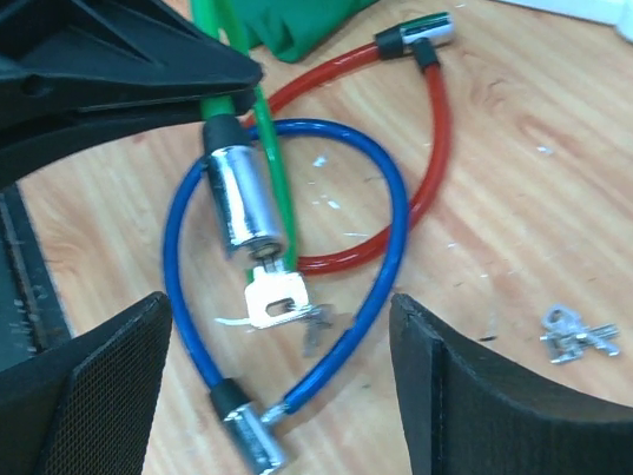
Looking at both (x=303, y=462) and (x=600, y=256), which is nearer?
(x=303, y=462)

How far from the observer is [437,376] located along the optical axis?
9.7cm

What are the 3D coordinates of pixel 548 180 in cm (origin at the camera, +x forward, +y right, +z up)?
(34.5, 15.6, 3.8)

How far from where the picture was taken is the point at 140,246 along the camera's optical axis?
0.39 metres

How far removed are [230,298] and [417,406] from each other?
0.25 metres

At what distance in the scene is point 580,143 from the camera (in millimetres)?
354

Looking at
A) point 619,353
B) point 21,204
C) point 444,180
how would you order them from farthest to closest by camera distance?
1. point 21,204
2. point 444,180
3. point 619,353

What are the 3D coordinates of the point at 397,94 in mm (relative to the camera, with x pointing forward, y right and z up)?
(406, 65, 114)

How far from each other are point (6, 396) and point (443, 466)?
0.07 meters

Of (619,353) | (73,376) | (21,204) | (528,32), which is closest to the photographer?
(73,376)

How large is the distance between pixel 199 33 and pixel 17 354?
0.29 m

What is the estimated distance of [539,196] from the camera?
34.2 centimetres

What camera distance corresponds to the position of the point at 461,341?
0.10m

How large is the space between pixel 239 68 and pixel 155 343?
118 millimetres

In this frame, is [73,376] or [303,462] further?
[303,462]

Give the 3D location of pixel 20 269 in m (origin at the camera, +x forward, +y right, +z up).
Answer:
(0.411, -0.246, -0.026)

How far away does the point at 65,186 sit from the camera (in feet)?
1.43

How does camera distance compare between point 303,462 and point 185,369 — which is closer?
point 303,462

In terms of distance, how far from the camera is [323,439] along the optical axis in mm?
296

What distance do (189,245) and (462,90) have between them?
0.24 metres

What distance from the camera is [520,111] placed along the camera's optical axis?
375mm

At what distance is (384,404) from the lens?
29.8cm

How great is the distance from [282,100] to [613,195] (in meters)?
0.25
